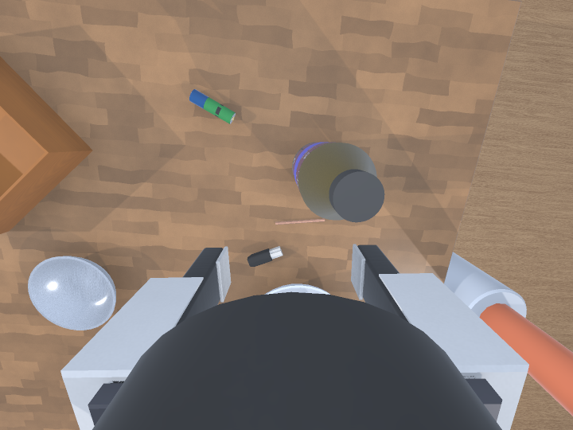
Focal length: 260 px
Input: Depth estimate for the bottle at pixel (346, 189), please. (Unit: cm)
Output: The bottle at pixel (346, 189) sits about 15.1 cm away.
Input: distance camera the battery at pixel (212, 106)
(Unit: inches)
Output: Roughly 11.4 in.
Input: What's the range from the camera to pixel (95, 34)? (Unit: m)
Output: Approximately 0.282 m.
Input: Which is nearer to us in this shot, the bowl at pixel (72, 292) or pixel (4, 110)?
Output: Pretty sure it's pixel (4, 110).
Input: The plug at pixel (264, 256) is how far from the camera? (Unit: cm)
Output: Close to 34.2 cm.
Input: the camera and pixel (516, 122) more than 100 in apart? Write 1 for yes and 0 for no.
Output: 0
